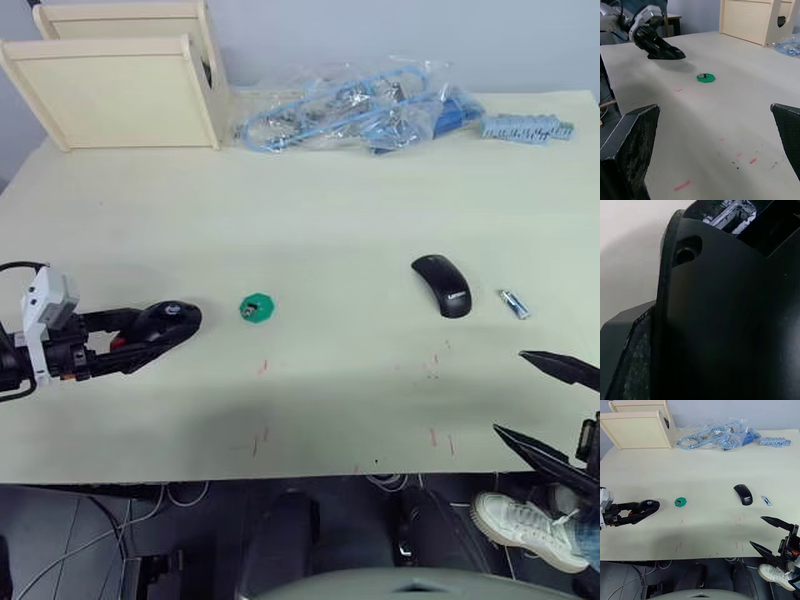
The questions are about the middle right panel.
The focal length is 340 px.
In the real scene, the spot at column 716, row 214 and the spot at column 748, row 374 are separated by 1.9 in, point to point.
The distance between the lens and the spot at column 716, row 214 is 3.9 in.
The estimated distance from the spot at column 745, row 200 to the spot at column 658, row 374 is 2.3 in.
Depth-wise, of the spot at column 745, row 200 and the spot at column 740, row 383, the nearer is the spot at column 740, row 383.
